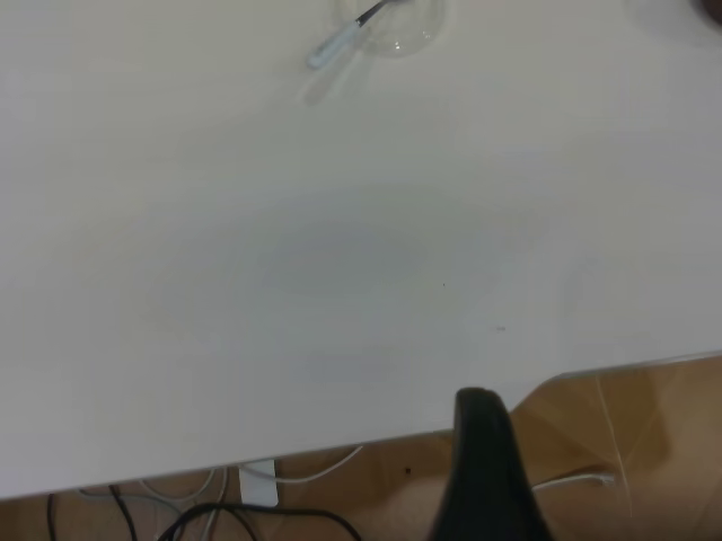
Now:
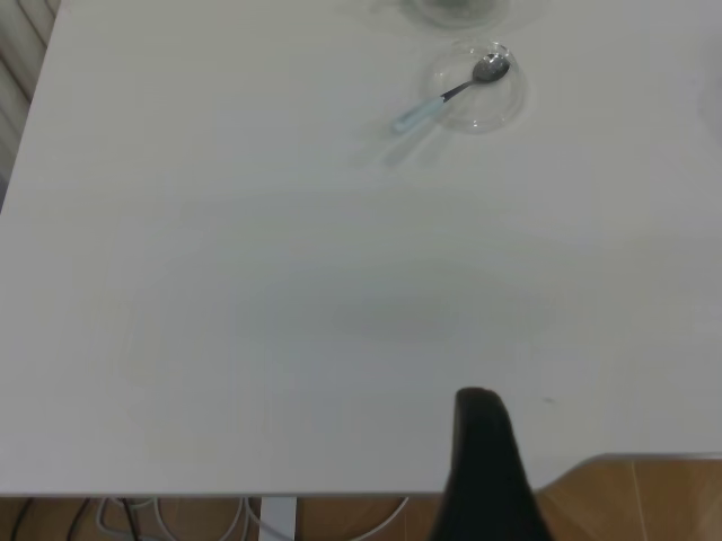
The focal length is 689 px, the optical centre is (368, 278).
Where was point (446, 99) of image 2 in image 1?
[361, 23]
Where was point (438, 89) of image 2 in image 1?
[352, 13]
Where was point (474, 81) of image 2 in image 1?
[389, 0]
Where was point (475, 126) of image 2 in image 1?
[398, 48]
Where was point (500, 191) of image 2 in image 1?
[431, 116]
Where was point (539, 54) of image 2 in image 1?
out of view
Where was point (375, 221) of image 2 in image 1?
[305, 166]
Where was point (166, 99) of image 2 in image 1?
[58, 59]
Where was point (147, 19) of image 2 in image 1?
out of view
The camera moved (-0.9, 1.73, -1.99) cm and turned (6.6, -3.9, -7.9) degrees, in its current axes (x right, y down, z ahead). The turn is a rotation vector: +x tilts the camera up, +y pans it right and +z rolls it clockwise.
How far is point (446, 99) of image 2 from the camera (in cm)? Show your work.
Match in image 1: (361, 23)
Lens distortion: small
Without the rotation = (361, 23) rotated by (-6.6, 3.9, 7.9) degrees = (436, 114)
Shift in y = 114 − 99 = 15 px
Pixels from centre = 114 − 278 = -164 px
Depth = (focal length × move down − pixels from centre × move ahead) / shift = (689 × 1.73 − (-164) × (-1.99)) / 15 = (1191.97 − 326.36) / 15 = 865.61 / 15 = 57.7 cm
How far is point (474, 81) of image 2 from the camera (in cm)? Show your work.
Match in image 1: (389, 0)
Lens distortion: small
Without the rotation = (389, 0) rotated by (-6.6, 3.9, 7.9) degrees = (466, 95)
Shift in y = 95 − 81 = 14 px
Pixels from centre = 95 − 278 = -183 px
Depth = (focal length × move down − pixels from centre × move ahead) / shift = (689 × 1.73 − (-183) × (-1.99)) / 14 = (1191.97 − 364.17) / 14 = 827.8 / 14 = 59.1 cm
